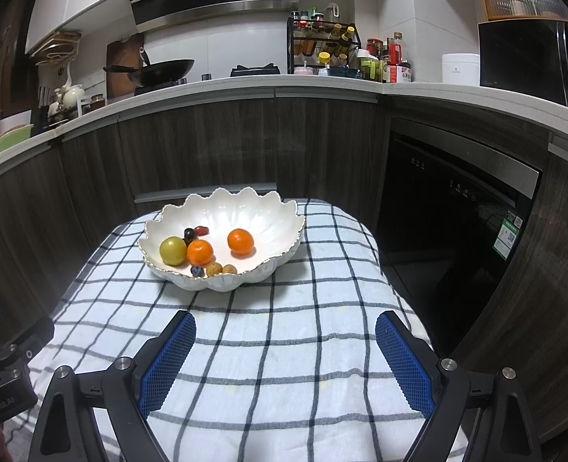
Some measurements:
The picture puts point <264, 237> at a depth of 461 mm.
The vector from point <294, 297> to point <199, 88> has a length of 700 mm.
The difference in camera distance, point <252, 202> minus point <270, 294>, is 167 mm.
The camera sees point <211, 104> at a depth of 709 mm.
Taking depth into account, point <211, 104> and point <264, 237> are 539 mm apart.
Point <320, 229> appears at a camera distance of 487 mm.
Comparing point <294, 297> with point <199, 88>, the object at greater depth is point <199, 88>.
